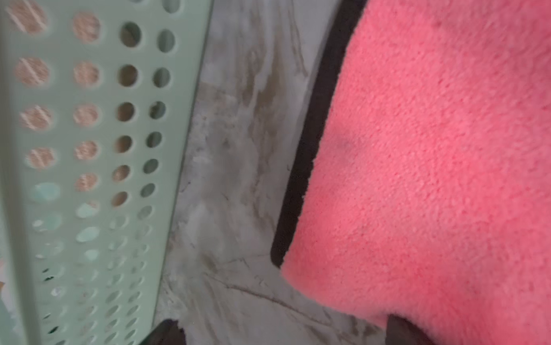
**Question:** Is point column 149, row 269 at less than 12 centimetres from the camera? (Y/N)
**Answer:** N

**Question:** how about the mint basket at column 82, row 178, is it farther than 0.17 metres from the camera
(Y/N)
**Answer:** N

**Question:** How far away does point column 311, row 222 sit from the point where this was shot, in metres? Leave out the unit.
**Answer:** 0.116

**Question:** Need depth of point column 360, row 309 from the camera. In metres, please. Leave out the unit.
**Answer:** 0.111

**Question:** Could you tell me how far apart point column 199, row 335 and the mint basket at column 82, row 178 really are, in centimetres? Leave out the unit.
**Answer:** 13.6

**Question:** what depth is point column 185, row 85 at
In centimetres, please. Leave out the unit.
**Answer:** 12.5

